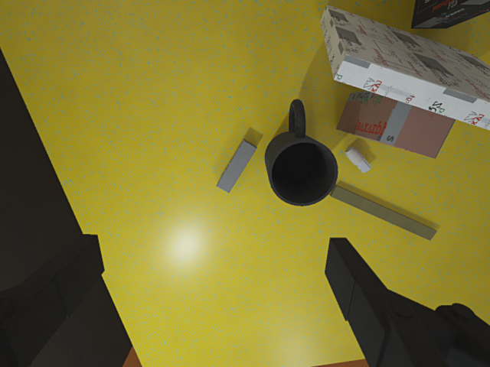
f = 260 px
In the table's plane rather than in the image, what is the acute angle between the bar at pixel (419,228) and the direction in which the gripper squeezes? About 23°
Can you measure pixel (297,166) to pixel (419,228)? About 18 centimetres
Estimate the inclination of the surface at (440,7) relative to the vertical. About 0°
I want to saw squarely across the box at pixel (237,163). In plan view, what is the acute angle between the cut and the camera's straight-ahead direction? About 59°
